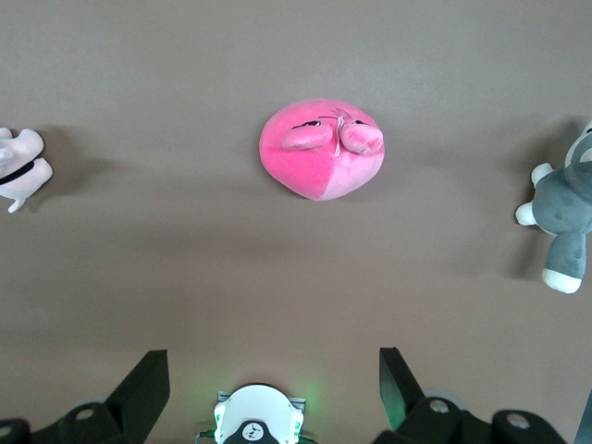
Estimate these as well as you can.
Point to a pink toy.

(320, 148)

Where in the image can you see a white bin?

no white bin visible

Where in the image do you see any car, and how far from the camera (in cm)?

not visible

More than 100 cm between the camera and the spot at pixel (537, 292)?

no

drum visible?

no

